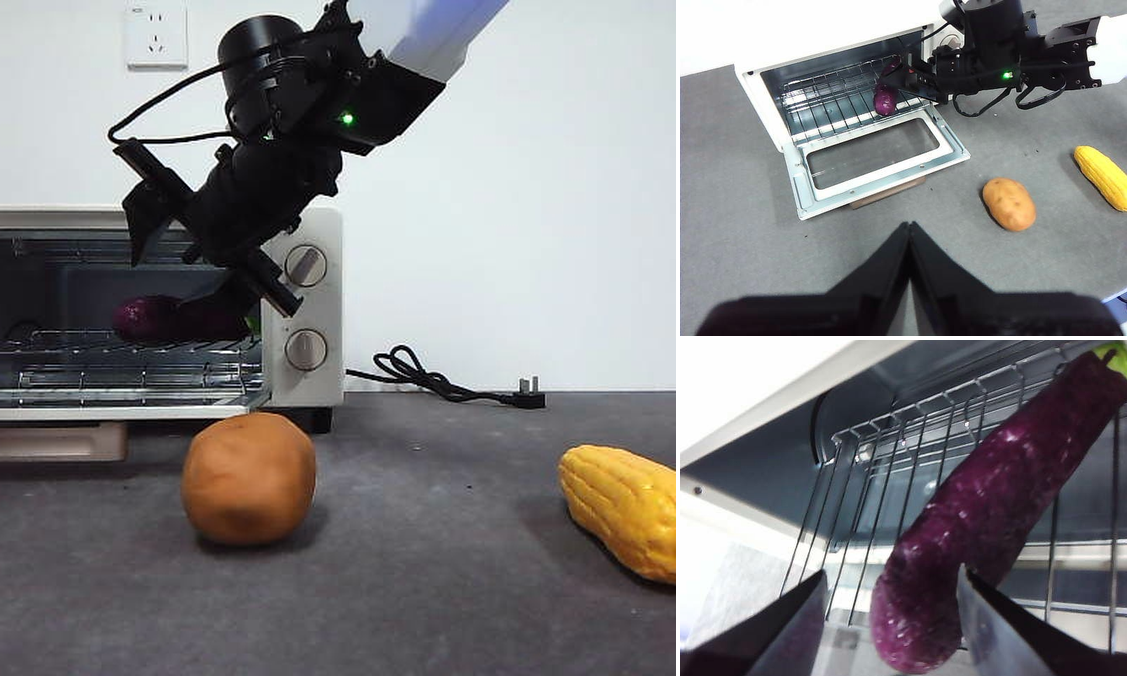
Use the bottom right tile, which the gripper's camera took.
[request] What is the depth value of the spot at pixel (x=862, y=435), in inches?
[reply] The camera is 15 in from the spot at pixel (x=862, y=435).
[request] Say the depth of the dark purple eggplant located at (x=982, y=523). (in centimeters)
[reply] Its depth is about 14 cm.
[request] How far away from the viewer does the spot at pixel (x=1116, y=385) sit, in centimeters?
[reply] Roughly 17 cm from the viewpoint.
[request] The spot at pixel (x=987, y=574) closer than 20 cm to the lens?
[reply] yep
